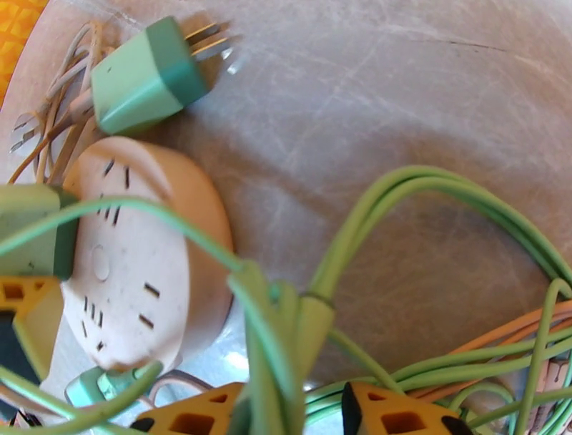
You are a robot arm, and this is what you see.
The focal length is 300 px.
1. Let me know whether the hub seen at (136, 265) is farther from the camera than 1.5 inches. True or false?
true
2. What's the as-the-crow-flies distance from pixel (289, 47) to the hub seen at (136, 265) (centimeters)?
around 10 centimeters
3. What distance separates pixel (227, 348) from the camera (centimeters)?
around 12 centimeters
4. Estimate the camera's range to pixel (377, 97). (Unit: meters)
around 0.09 meters
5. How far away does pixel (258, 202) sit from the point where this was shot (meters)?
around 0.11 meters
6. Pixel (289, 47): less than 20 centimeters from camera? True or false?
true
